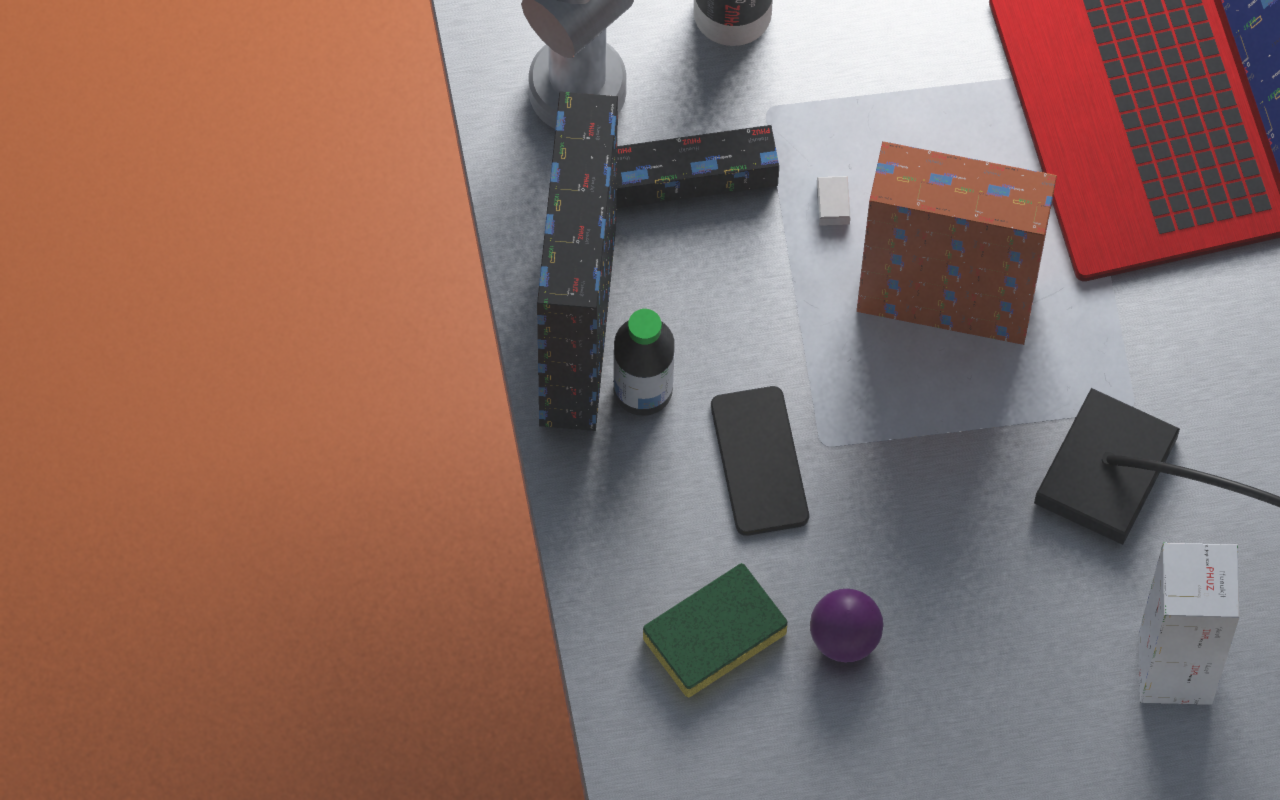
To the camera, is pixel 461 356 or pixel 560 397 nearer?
pixel 560 397

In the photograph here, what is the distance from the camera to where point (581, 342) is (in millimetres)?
4601

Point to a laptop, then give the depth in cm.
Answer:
(1151,123), 490.0 cm

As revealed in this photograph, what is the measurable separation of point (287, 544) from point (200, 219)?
395 millimetres

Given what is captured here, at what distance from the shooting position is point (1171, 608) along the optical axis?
4.480 meters

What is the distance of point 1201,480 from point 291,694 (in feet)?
3.734

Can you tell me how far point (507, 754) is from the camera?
533.1 cm

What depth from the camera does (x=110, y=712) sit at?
5.345m

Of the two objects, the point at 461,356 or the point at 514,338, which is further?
the point at 461,356

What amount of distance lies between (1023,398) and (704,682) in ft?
1.368

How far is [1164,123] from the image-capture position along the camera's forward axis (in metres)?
4.901

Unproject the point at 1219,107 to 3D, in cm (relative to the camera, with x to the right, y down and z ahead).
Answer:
(55.3, -27.9, 490.9)

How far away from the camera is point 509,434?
5480 millimetres

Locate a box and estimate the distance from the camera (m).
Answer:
(954,242), 4.655 m

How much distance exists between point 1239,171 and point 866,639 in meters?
0.616

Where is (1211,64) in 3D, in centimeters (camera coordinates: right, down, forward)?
(54.7, -32.1, 492.7)

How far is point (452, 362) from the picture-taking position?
217.08 inches

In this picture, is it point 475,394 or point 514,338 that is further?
point 475,394

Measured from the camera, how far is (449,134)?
221.51 inches
